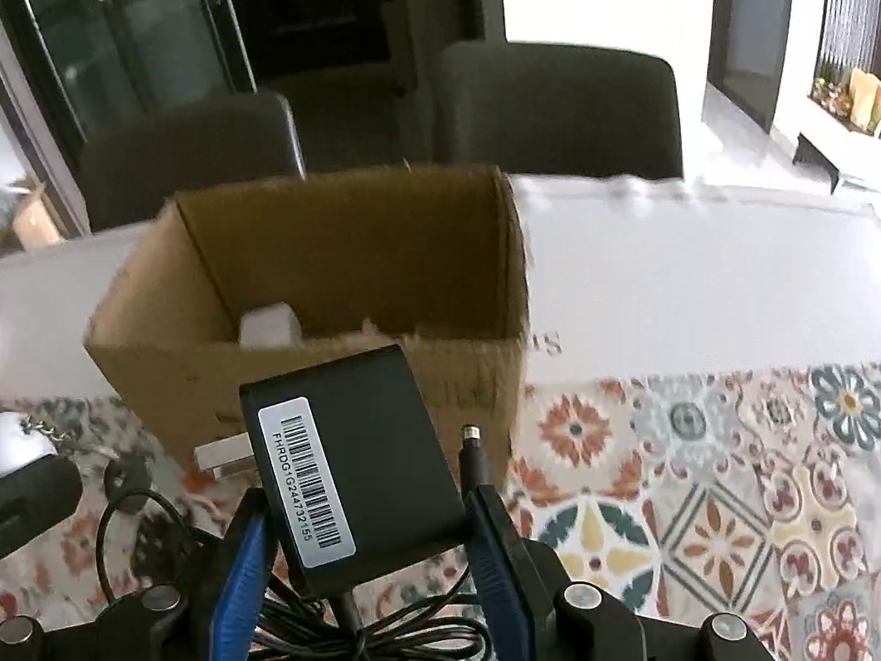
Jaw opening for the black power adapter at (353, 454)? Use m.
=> 0.040 m
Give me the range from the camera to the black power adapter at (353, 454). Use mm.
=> 112 mm
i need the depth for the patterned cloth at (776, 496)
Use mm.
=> 274 mm
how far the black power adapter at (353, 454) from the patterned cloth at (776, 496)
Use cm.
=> 34.7 cm
